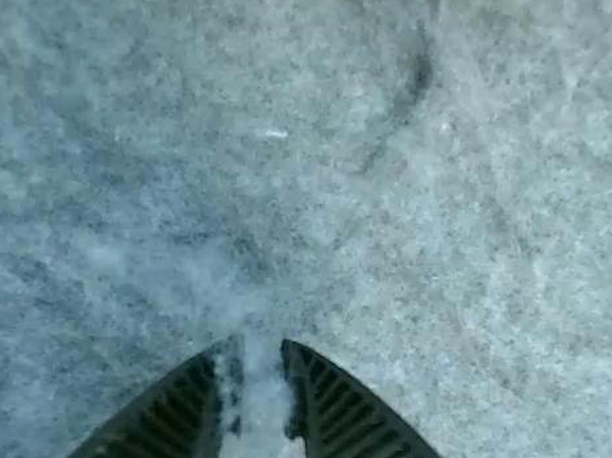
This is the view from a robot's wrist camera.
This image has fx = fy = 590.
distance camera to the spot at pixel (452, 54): 14.5 centimeters
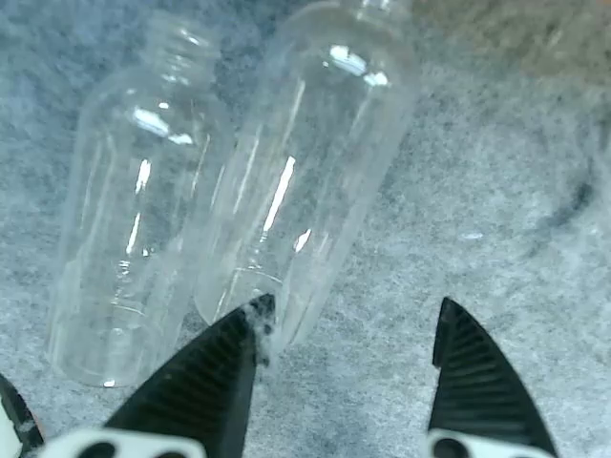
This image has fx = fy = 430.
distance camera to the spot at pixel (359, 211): 15.1 centimeters
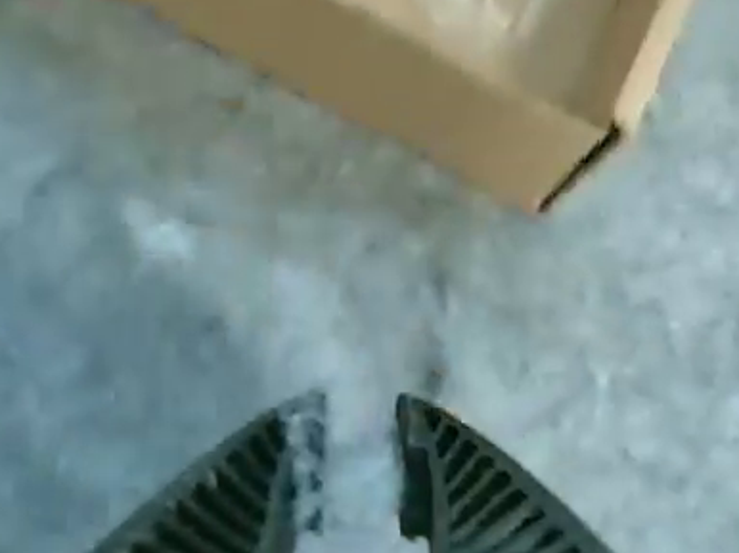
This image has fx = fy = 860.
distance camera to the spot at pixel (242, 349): 17.2 centimeters
